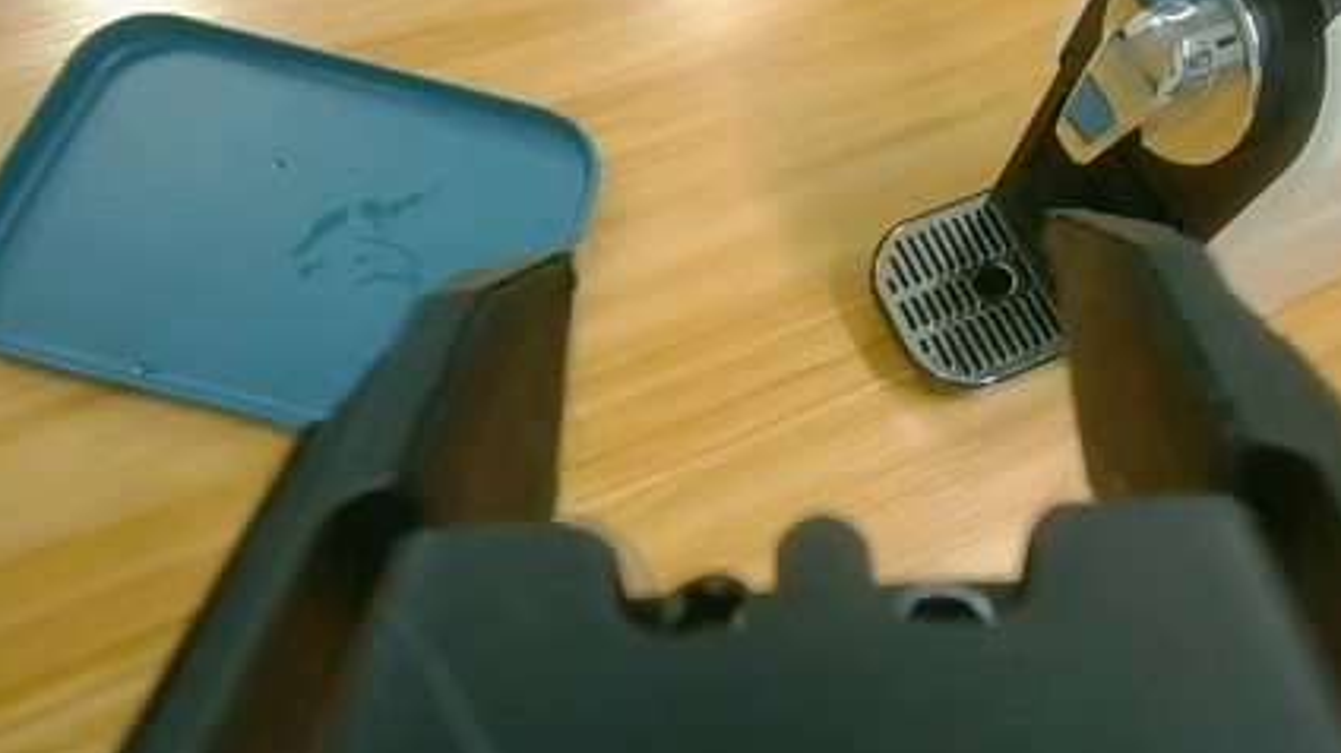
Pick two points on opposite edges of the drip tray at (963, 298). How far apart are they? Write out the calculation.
Physical size ≈ 8.0 cm
Opposite edges: (934, 214), (996, 380)
Size in the image = √((996 - 934)² + (380 - 214)²) = 177 px
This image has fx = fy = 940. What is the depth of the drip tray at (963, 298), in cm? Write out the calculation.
Distance from the camera = focal length × physical size / size in the image = 940 × 8.0 / 177 = 42.5 cm
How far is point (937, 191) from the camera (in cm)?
45.8
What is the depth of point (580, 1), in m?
0.475
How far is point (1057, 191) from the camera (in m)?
0.380
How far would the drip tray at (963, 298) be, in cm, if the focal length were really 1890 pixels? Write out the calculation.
Distance from the camera = focal length × physical size / size in the image = 1890 × 8.0 / 177 = 85.4 cm
